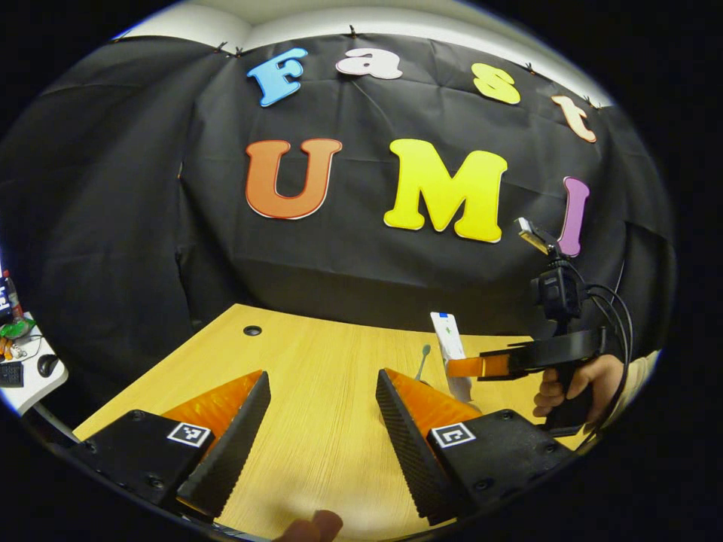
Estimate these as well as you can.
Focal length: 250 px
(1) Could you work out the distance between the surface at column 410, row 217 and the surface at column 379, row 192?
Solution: 119 millimeters or so.
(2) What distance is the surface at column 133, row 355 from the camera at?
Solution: About 421 millimeters from the camera.
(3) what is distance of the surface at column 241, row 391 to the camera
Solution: Estimated at 102 millimeters.
